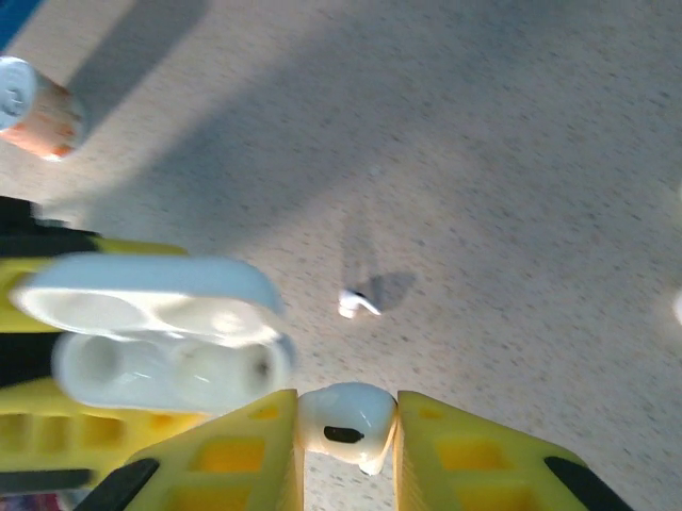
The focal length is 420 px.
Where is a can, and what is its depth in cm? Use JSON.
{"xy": [41, 114], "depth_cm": 38.0}
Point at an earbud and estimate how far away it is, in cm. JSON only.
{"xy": [352, 300], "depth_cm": 31.5}
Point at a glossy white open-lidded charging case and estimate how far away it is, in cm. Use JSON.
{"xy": [178, 334], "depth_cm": 10.3}
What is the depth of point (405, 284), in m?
0.322
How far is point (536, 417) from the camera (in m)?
0.283
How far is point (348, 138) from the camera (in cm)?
35.6
